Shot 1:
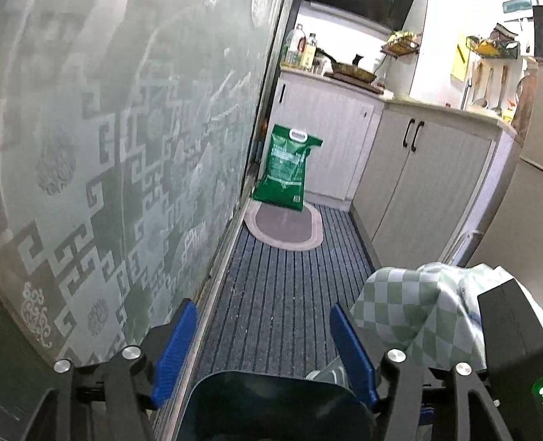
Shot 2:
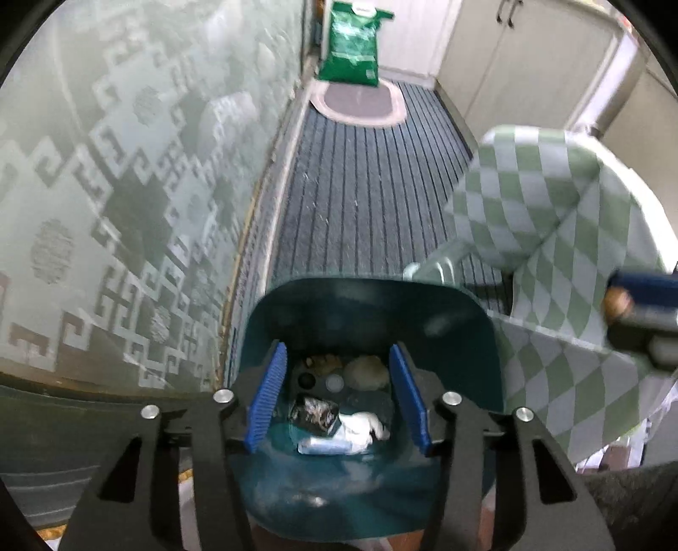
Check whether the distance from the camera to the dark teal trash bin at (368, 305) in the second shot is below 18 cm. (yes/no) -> no
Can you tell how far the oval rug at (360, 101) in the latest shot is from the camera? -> Depth: 84.0 cm.
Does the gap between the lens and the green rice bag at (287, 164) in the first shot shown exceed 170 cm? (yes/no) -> no
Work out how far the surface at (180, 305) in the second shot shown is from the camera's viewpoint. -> Looks like 20.4 cm.
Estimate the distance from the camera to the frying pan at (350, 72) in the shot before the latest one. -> The frying pan at (350, 72) in the shot before the latest one sits about 131.6 cm away.
